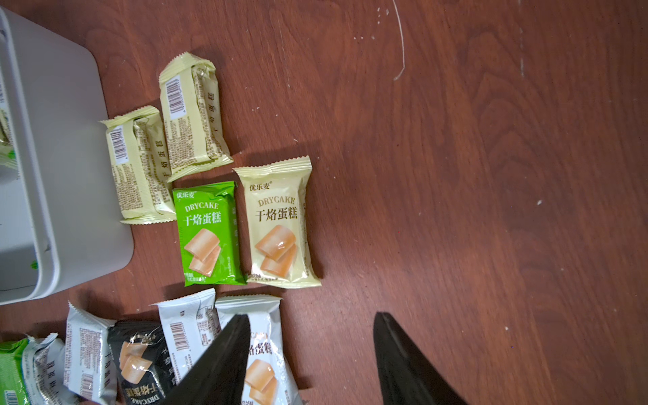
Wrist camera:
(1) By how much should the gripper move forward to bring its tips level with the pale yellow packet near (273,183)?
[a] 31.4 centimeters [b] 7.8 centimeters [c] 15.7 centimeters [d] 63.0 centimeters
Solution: b
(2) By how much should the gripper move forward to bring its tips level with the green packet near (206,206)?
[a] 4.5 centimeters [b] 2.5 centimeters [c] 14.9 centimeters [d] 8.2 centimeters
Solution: d
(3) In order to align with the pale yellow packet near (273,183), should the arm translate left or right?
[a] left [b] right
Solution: a
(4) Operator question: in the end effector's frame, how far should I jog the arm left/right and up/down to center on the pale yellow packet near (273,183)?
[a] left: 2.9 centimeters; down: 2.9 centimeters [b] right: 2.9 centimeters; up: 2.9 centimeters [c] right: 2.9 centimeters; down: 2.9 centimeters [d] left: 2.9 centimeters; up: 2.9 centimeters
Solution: d
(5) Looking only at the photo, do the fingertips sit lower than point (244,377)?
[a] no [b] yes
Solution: a
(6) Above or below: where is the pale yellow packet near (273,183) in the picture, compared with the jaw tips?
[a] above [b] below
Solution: a
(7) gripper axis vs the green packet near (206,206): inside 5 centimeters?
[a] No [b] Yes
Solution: a
